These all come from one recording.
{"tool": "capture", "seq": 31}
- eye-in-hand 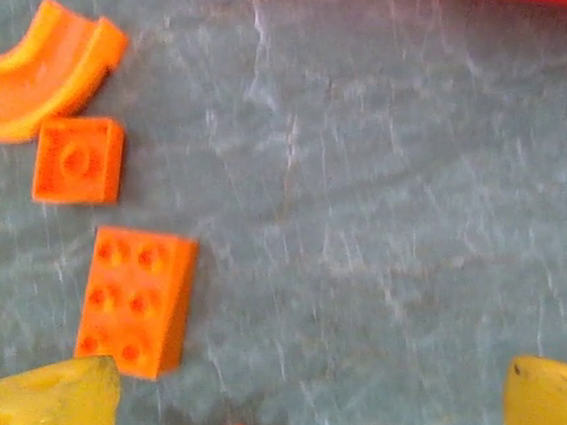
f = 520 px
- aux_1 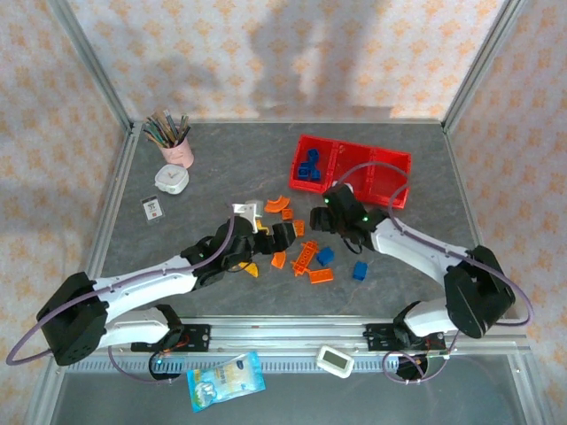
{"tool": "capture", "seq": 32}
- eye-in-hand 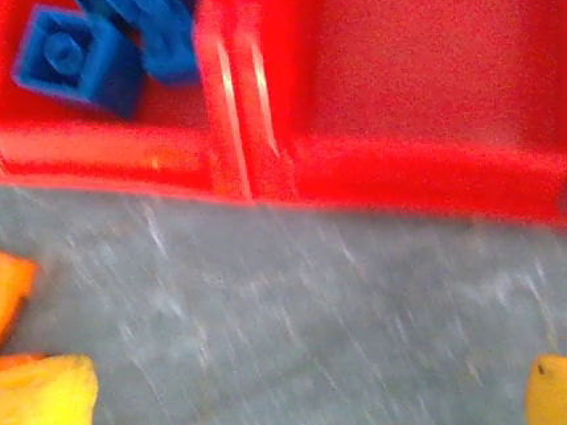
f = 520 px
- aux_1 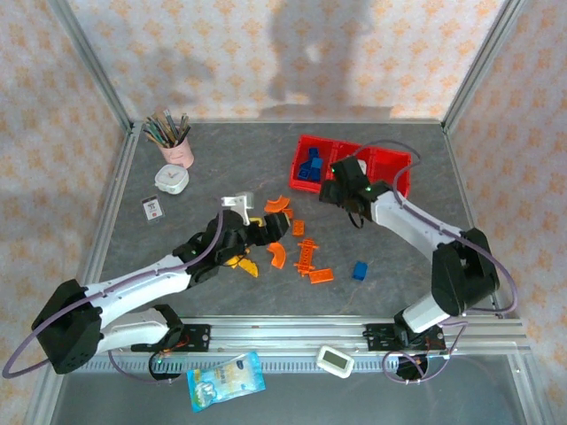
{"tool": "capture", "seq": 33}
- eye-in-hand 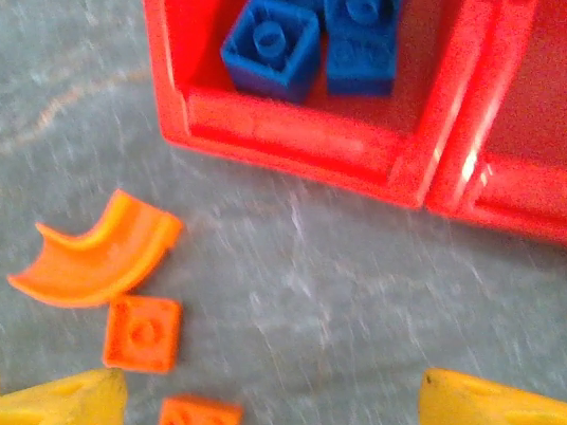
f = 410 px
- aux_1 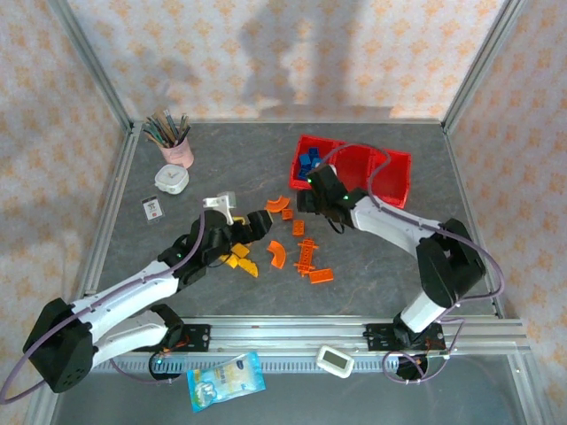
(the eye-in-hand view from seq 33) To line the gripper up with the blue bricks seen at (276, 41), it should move 0 cm right and 7 cm up.
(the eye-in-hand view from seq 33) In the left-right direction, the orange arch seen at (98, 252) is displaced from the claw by 9 cm left.
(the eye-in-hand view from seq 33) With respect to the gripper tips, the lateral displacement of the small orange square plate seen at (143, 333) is 6 cm left.
